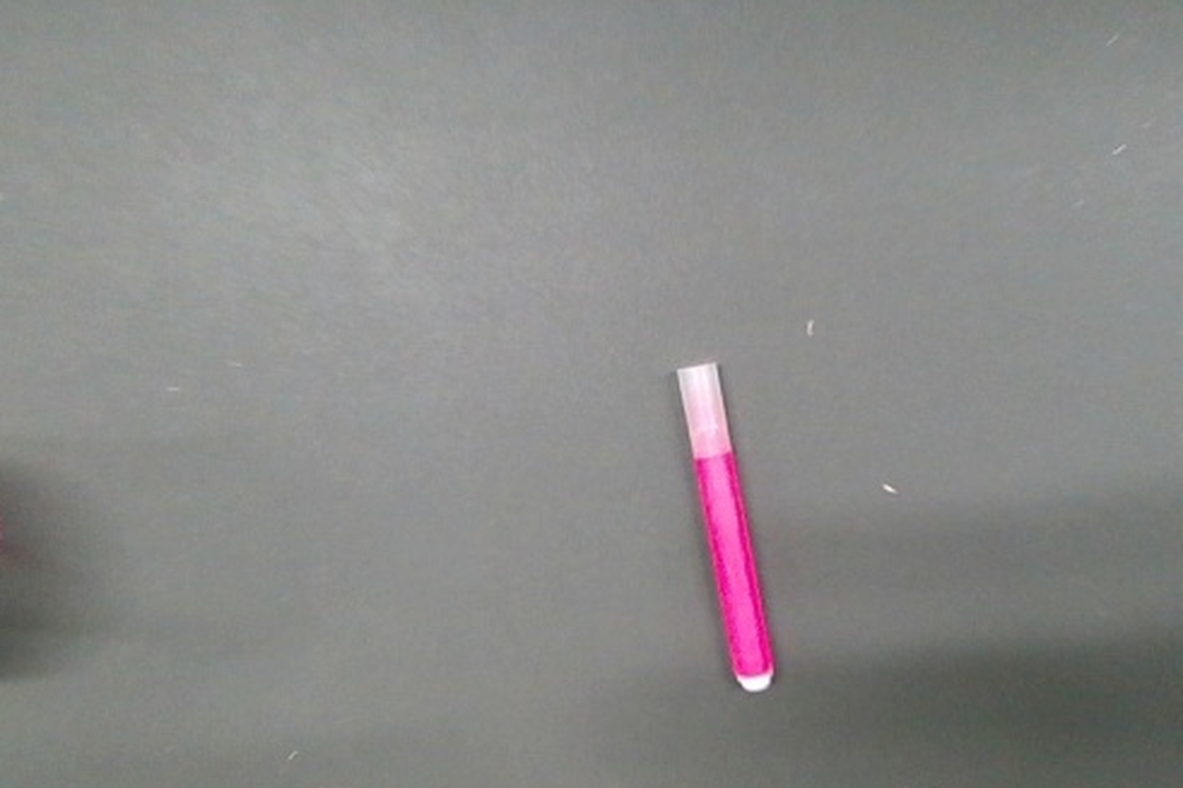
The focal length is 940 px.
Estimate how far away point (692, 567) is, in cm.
38.5
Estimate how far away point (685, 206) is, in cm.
36.1
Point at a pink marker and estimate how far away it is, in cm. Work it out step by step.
Pixel: (724, 509)
Edges: (696, 365), (758, 689)
Size in the image = sqrt((758 - 696)^2 + (689 - 365)^2) = 330 px
Physical size: about 13.4 cm
Depth = focal length * physical size / size in the image = 940 * 13.4 / 330 = 38.2 cm
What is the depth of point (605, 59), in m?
0.353
